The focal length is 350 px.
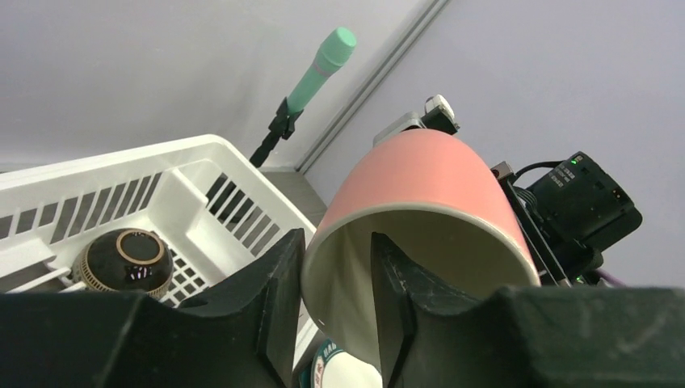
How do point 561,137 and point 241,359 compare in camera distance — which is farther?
point 561,137

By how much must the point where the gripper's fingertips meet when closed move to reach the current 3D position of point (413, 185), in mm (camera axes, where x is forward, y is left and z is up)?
(-37, -26, 21)

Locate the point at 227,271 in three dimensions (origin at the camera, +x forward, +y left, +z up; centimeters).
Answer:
(53.0, 17.5, -11.6)

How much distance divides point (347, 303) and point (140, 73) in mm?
514

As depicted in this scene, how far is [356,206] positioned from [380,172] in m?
0.02

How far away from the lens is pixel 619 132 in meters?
0.64

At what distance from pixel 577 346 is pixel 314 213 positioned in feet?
2.87

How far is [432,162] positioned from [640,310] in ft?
0.32

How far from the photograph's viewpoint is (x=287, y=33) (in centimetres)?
62.4

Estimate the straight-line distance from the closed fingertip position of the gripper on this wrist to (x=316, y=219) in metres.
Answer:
0.74

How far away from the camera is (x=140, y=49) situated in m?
0.48

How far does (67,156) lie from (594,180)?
0.67 metres

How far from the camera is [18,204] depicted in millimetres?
319

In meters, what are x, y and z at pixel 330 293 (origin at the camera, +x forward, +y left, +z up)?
(0.145, 0.005, -0.041)

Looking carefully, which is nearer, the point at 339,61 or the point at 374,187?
the point at 374,187

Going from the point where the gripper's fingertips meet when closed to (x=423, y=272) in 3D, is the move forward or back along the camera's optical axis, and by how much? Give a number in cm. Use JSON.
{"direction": "back", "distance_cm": 5.2}

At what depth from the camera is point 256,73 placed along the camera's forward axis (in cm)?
65.1

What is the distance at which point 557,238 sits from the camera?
276mm

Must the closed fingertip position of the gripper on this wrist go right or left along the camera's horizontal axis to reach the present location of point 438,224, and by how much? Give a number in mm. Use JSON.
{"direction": "right", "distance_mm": 52}

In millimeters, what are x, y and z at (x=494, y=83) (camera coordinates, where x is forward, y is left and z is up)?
(743, -327, 238)

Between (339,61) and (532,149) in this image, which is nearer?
(339,61)

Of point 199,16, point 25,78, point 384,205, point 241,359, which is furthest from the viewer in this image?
point 199,16

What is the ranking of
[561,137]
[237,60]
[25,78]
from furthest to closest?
[561,137] → [237,60] → [25,78]

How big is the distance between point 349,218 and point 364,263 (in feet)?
0.20

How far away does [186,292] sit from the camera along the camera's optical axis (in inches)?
19.22

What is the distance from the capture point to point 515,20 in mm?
719

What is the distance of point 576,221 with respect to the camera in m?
0.27
